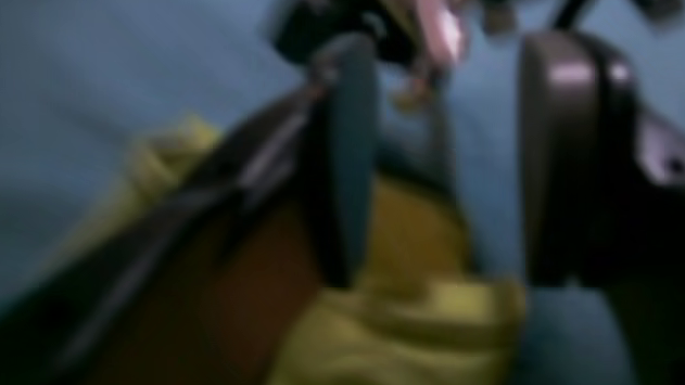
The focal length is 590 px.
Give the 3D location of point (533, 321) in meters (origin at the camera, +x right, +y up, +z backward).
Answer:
(0.093, -0.063, -0.283)

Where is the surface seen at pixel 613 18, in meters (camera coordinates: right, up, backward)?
(0.176, 0.113, -0.351)

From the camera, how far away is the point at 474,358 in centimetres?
27.6

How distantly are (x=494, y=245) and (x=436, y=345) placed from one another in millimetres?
58

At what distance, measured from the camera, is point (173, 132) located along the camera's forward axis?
314mm

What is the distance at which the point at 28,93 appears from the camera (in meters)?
0.317

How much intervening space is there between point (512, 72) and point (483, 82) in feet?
0.064

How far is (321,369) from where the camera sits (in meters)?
0.275

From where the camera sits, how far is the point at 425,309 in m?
0.282

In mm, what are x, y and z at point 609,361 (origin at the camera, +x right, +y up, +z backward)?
(129, -83, -276)

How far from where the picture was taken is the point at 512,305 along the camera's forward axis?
0.932ft

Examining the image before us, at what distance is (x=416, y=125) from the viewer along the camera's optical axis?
32.0 centimetres

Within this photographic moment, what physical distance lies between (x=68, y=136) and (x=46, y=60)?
0.045 metres

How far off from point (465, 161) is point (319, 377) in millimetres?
128

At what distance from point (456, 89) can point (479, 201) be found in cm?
6.8

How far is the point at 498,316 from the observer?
0.924 ft

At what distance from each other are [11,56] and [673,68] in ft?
1.217

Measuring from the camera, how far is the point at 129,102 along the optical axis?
31.9 cm
